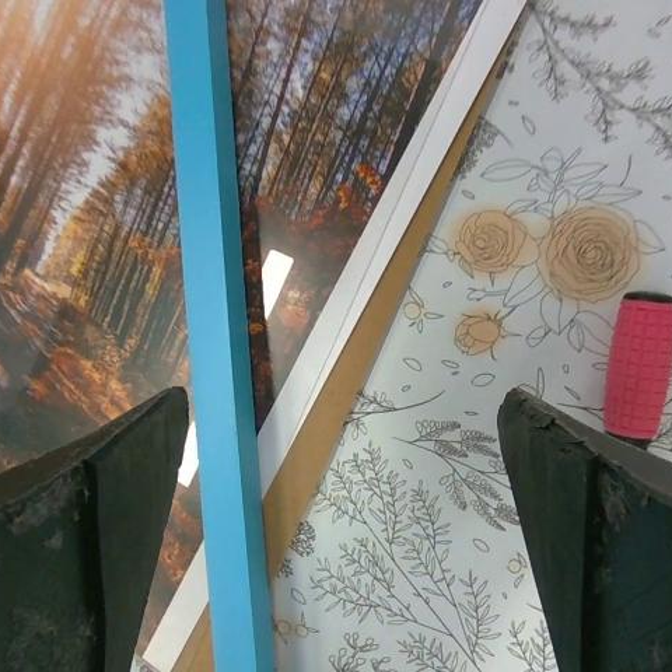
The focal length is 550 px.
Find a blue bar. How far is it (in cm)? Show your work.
Location: (198, 24)
Edge pixels: (189, 338), (246, 333)
Size in pixels = √((246 - 189)² + (338 - 333)²) = 57 px
Real size ≈ 2.4 cm
Distance from the camera = focal length · real size / size in pixels = 550 · 2.4 / 57 = 23.2 cm
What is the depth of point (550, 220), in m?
0.228
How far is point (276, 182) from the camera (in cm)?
24.5
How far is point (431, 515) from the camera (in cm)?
24.4
